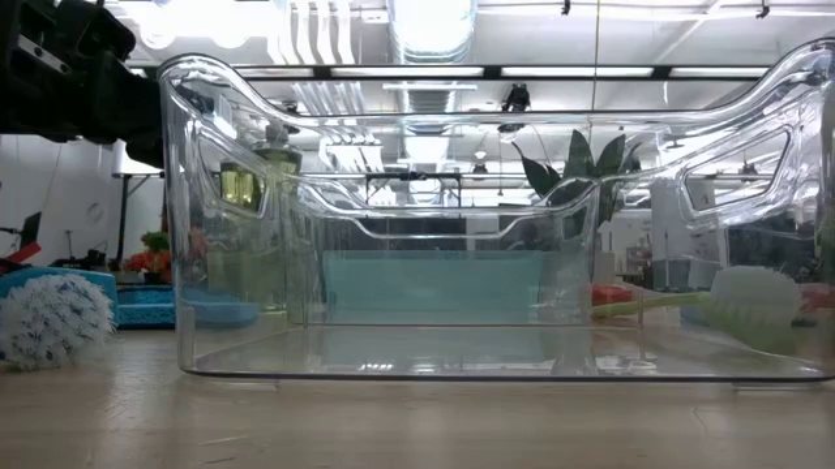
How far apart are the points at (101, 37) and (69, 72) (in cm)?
6.7
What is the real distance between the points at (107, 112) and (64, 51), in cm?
6.2
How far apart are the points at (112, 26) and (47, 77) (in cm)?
8.9
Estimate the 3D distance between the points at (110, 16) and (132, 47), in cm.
3.4
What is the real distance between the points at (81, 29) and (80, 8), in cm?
1.9
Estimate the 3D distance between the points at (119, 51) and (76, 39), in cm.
4.1
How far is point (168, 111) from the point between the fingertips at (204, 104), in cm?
2.7
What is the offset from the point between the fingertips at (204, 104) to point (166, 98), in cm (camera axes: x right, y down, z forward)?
-2.6, -0.2, -1.1
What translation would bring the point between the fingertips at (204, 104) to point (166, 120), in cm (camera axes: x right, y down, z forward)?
-2.9, 1.5, -0.5
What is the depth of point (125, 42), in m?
0.387
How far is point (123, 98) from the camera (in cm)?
34.7
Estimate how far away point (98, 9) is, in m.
0.351
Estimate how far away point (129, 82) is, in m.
0.343
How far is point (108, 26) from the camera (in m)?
0.366
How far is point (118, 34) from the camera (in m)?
0.377
